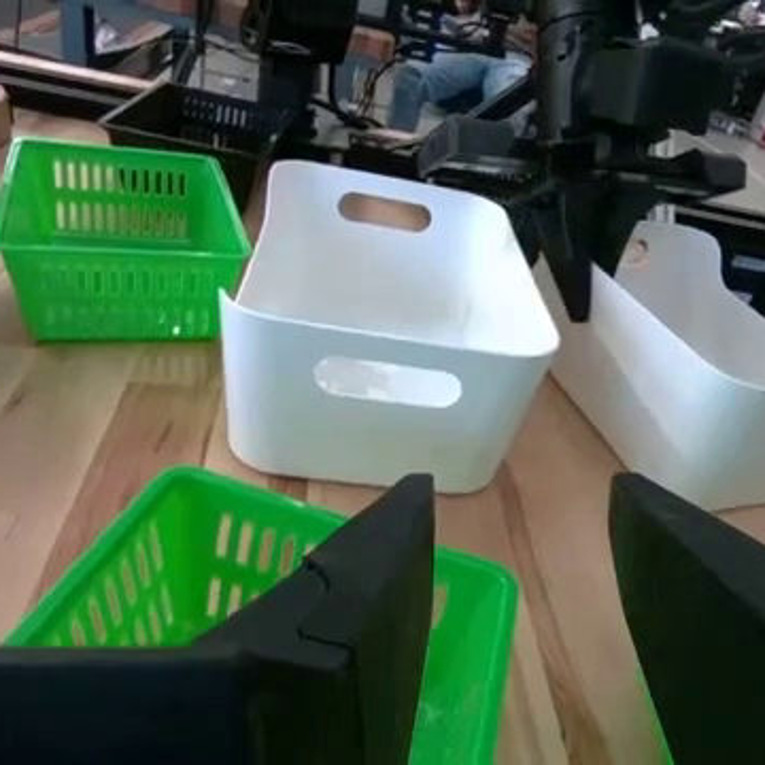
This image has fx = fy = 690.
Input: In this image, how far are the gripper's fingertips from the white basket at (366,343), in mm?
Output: 162
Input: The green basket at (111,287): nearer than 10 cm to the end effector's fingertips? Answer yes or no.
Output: no
